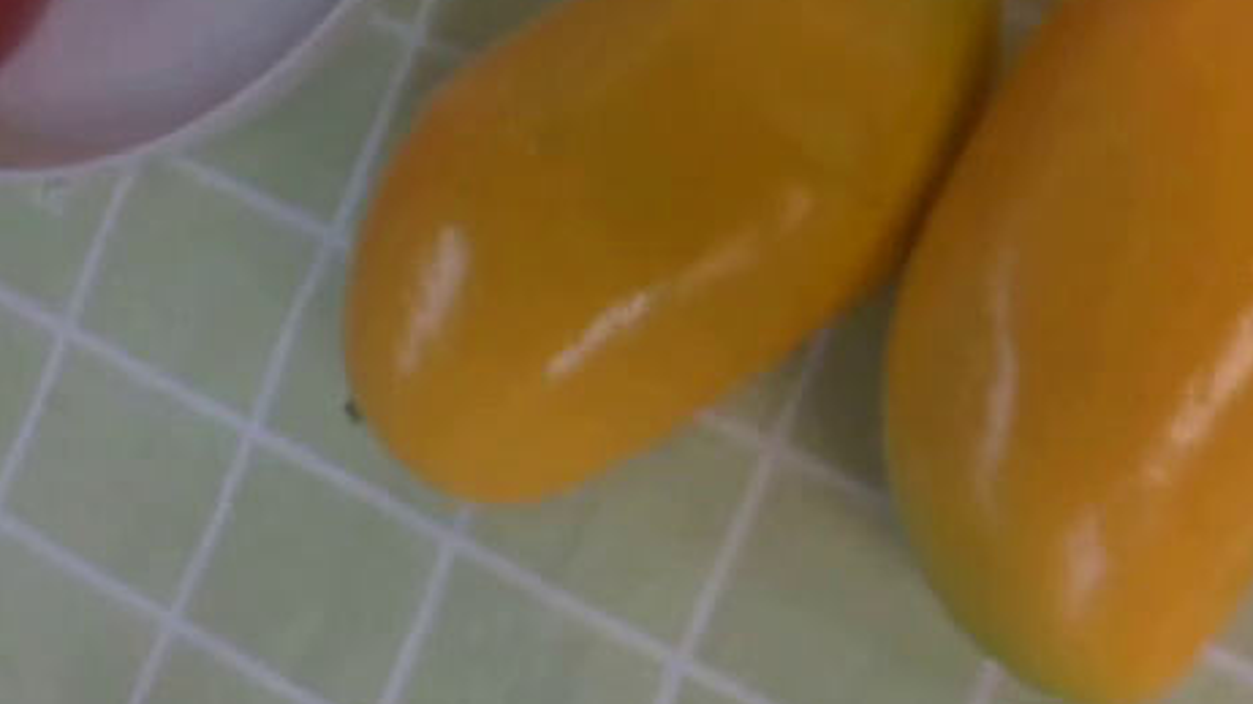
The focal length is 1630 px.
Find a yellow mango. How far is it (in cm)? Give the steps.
Position in the image: (686, 164)
Opposite edges: (566, 2), (795, 346)
Size in the image = sqrt((795 - 566)**2 + (346 - 2)**2) = 413 px
True size ~ 6.3 cm
Depth = focal length * true size / size in the image = 1630 * 6.3 / 413 = 24.9 cm
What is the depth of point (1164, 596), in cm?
22.2
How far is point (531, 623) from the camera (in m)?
0.29
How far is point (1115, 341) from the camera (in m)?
0.21
